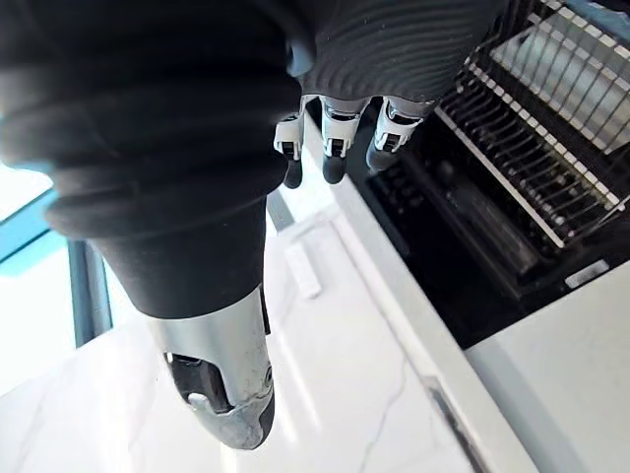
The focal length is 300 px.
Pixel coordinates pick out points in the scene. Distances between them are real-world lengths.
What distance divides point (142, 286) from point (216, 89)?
41 millimetres

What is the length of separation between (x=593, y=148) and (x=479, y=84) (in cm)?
21.1

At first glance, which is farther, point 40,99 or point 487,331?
point 487,331

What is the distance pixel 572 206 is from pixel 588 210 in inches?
0.72

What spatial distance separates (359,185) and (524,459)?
0.410 metres

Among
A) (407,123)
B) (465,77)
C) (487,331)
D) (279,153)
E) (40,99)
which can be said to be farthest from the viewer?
(465,77)

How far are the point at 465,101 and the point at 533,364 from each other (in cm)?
44.2

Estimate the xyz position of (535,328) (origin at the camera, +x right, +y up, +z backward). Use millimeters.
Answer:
(285, -102, -373)

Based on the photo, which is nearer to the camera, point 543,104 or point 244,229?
point 244,229

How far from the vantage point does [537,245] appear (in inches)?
16.31

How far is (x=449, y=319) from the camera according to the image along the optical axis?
0.398 m

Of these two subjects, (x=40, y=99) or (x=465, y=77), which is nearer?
(x=40, y=99)

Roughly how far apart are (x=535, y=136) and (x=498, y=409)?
412 millimetres

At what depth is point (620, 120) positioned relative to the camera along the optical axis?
42.6 cm

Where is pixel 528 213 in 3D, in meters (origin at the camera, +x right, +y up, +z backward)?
(0.322, 0.050, -0.435)

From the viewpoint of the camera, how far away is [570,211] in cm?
41.6

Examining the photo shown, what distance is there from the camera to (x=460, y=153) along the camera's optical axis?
0.505 m

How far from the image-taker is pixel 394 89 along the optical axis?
101 millimetres

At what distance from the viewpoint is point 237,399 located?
0.252 ft

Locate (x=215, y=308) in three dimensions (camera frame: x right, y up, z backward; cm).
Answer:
(-2.0, -1.3, -6.5)

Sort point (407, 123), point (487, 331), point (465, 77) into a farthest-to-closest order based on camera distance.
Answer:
point (465, 77), point (487, 331), point (407, 123)

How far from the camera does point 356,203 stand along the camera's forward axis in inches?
18.61

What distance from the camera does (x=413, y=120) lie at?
0.139 metres
